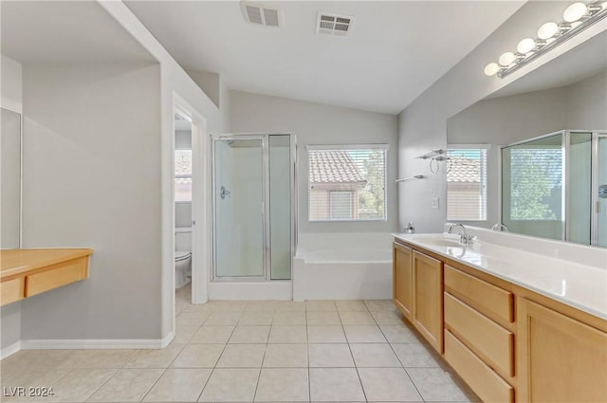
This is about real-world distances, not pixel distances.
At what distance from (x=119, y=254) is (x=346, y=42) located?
2646 millimetres

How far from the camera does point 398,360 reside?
2006 mm

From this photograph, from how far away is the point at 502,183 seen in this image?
2.08m

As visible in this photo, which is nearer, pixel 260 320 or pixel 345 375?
pixel 345 375

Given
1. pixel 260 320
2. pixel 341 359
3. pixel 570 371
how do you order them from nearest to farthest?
pixel 570 371
pixel 341 359
pixel 260 320

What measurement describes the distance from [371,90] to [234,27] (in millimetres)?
1777

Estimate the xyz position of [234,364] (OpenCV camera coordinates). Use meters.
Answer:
(-0.48, 1.15, 1.98)

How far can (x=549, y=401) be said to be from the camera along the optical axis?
1.08 metres

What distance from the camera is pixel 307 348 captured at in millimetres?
2182

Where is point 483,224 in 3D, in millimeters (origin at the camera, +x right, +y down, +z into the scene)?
(1456, 184, 2287)

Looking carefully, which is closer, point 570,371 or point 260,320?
point 570,371

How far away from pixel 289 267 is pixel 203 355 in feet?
4.77

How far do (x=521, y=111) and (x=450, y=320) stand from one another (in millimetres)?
1470

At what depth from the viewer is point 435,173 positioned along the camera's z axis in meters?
3.07

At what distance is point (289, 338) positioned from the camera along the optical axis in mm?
2332

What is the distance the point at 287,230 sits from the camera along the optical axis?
3.47 m

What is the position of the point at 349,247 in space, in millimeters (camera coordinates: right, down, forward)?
(696, 704, 4273)

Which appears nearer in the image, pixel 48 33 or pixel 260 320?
pixel 48 33

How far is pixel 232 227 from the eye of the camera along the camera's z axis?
11.6ft

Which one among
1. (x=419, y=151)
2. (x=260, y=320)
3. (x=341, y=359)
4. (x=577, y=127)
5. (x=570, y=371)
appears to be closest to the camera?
(x=570, y=371)

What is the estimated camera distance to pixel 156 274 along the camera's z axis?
87.1 inches

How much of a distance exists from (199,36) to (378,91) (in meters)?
2.13

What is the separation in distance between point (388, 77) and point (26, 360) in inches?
159
